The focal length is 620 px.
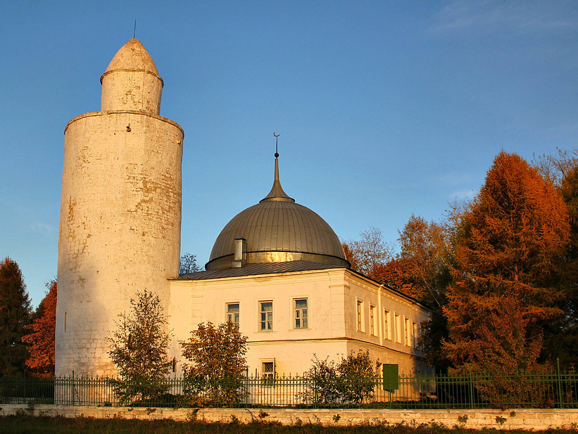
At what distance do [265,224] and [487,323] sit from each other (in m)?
12.8

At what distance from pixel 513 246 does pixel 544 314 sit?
3.01 metres

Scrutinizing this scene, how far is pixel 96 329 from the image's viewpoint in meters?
26.9

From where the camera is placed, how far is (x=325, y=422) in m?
18.8

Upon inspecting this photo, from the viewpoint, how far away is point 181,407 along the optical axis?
2064 cm

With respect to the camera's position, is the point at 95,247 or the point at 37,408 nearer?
the point at 37,408

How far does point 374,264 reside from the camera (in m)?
51.3

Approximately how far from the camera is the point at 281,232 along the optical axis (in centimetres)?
3312

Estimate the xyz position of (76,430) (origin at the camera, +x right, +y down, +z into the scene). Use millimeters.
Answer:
(-6622, 6642, 19304)

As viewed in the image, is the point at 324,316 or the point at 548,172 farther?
the point at 548,172

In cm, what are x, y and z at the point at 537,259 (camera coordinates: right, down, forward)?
(1026, 177, 2571)

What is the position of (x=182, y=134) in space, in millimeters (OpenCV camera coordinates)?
(-5417, -4204, 31596)

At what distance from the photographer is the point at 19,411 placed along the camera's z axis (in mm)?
22527

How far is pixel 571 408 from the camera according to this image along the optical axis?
1661 centimetres

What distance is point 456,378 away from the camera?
1815 cm

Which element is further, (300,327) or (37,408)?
(300,327)

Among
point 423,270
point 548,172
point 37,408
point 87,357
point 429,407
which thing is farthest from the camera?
point 423,270

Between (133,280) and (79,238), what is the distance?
3.08 m

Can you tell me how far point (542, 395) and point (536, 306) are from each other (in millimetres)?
8632

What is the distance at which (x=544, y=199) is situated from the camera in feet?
86.1

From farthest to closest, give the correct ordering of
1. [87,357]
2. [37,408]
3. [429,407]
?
[87,357] → [37,408] → [429,407]

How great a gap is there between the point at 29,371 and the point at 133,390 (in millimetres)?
27398

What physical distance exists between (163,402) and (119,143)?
12842mm
